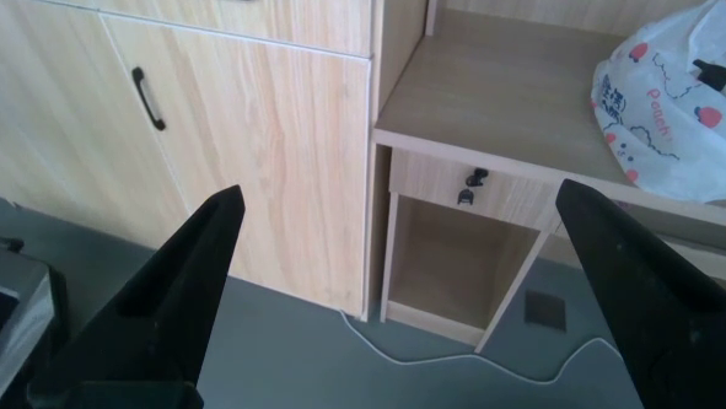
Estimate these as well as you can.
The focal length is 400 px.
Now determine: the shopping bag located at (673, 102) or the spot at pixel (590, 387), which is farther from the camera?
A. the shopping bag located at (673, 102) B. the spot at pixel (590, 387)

B

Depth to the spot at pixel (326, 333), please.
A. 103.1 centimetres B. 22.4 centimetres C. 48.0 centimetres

A

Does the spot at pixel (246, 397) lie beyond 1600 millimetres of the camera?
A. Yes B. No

B

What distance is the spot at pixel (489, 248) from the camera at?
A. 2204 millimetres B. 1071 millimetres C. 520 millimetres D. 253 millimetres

B

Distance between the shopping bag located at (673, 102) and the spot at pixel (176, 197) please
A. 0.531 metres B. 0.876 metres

B

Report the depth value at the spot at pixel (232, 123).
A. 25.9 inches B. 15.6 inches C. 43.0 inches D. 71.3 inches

A

